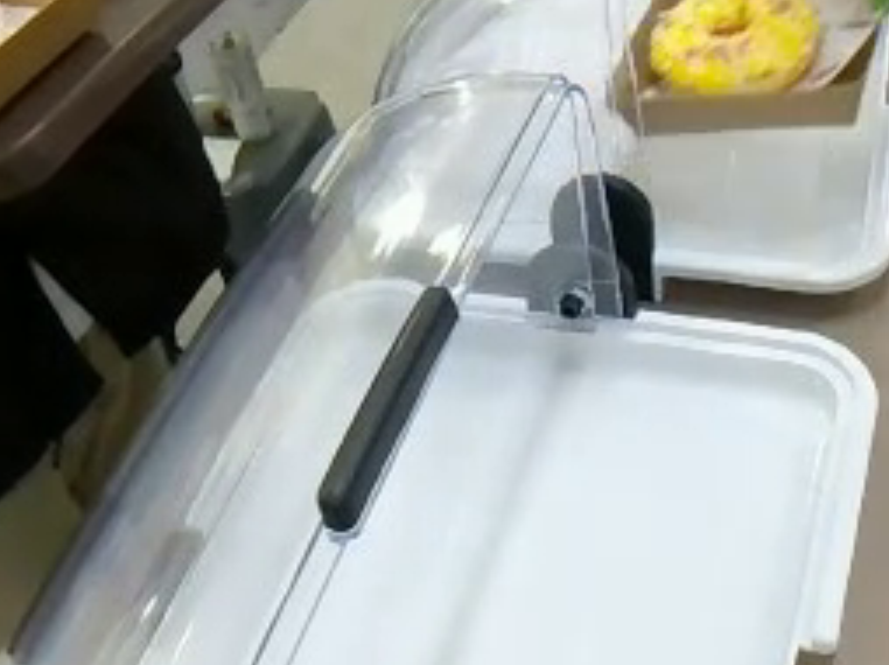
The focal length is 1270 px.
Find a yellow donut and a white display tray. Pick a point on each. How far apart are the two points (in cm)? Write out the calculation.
Yellow donut: pixel (747, 36), depth ≈ 65.4 cm
White display tray: pixel (600, 551), depth ≈ 57.1 cm
Difference in the image plane ≈ 28.7 cm
Depth difference = 65.4 − 57.1 = 8.3 cm
Total distance = √(difference in the image plane² + depth difference²) = √(28.7² + 8.3²) = 29.9 cm
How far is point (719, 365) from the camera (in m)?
0.62
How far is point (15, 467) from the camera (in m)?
0.76
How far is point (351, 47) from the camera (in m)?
2.48
